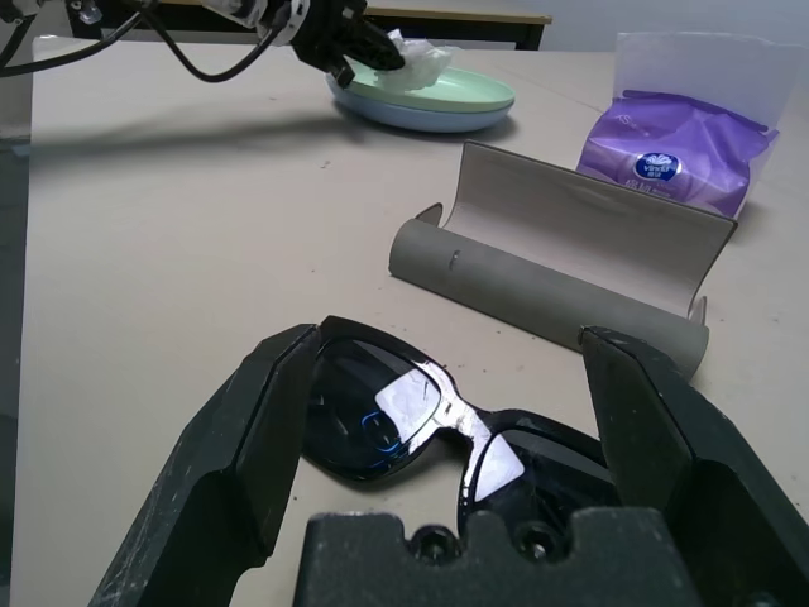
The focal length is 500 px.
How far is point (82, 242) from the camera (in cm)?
24.5
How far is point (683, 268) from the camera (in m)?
0.27
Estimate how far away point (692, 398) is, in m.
0.09
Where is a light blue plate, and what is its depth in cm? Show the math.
Pixel: (425, 120)
Endpoints: (335, 98), (496, 121)
Apparent size = sqrt((496 - 335)^2 + (121 - 98)^2) = 163 px
Physical size ≈ 15.0 cm
Distance from the camera = focal length * physical size / apparent size = 500 * 15.0 / 163 = 46.0 cm
